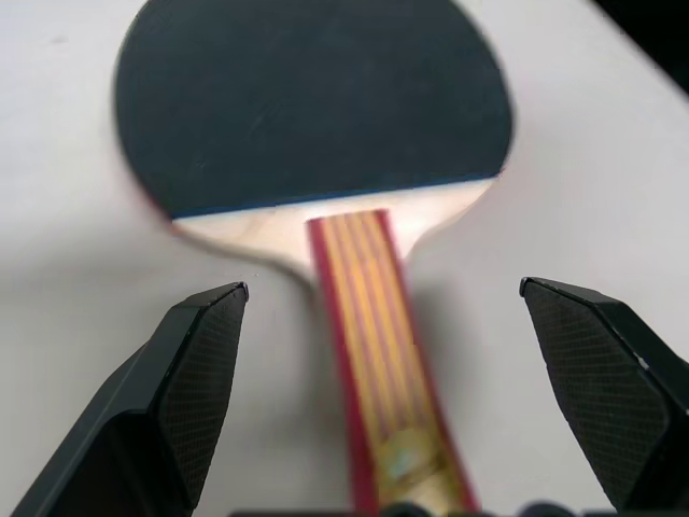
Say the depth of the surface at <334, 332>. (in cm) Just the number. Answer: 11.4
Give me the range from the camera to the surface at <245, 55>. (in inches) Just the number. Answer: 6.1
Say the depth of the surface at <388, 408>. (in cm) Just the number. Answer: 10.4
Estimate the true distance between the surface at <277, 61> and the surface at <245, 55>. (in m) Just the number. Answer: 0.012
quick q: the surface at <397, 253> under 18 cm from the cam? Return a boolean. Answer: true
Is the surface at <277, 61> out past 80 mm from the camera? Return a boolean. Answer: true
